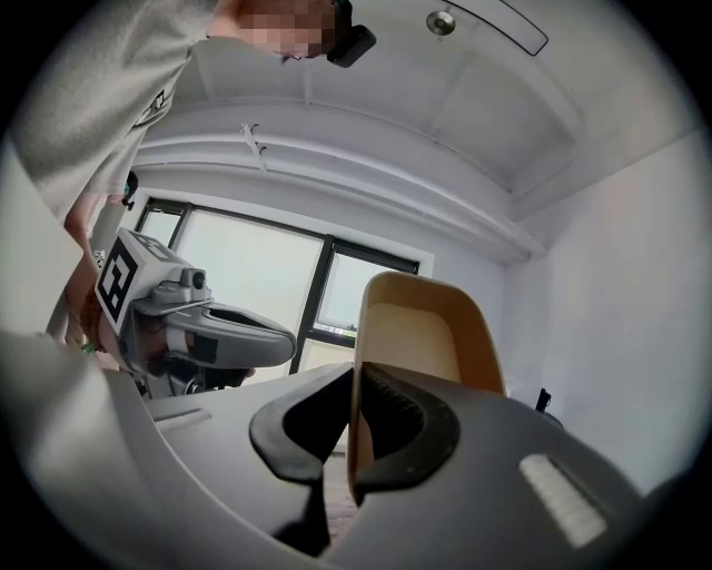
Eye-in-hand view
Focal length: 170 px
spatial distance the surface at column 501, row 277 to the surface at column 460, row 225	0.94 metres
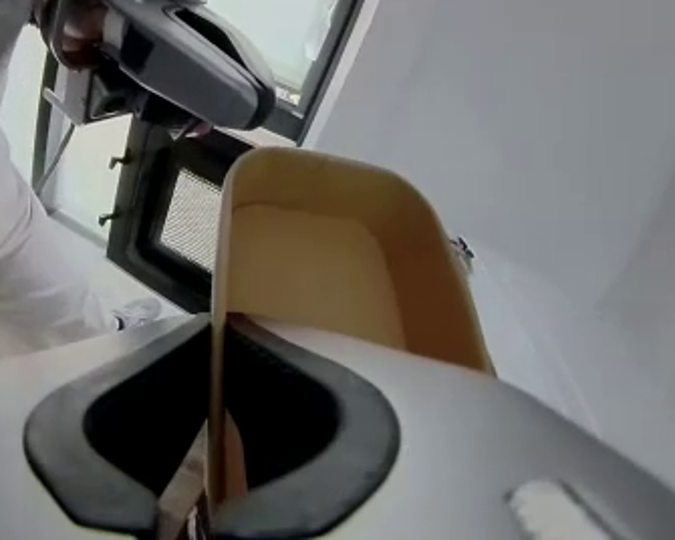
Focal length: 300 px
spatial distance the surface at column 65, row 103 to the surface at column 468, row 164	0.70 metres
